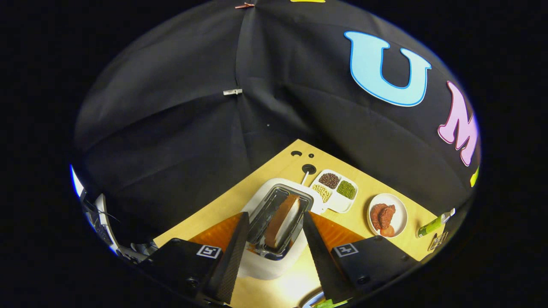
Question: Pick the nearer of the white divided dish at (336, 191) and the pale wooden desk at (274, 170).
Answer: The white divided dish.

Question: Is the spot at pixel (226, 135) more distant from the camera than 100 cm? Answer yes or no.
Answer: No.

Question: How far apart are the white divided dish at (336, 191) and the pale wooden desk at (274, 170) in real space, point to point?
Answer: 23.7 cm.

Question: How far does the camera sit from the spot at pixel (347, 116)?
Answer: 48.9 cm.

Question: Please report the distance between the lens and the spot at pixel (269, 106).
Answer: 68.8 cm.

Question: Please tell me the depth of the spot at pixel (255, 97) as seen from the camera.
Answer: 67.0 cm.

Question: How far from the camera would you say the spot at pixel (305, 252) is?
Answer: 28.4 cm.

